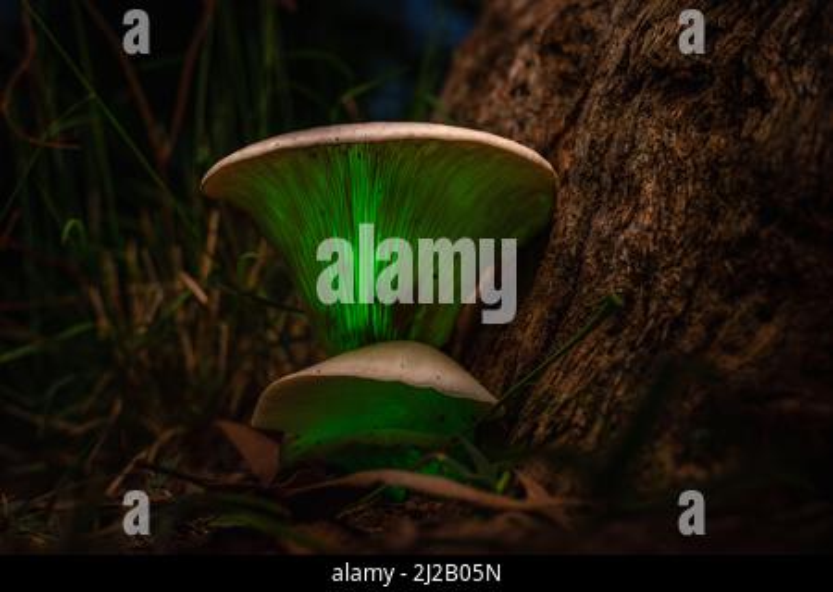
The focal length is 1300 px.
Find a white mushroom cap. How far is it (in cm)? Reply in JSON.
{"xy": [372, 137], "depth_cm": 52.1}
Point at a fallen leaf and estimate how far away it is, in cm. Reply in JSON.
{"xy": [443, 493], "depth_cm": 47.2}
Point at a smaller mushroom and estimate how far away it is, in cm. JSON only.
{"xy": [372, 406], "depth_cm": 56.7}
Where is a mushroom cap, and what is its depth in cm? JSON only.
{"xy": [387, 200], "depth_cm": 57.0}
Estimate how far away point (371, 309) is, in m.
0.586
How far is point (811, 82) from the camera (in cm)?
50.3
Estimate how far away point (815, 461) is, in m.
0.453
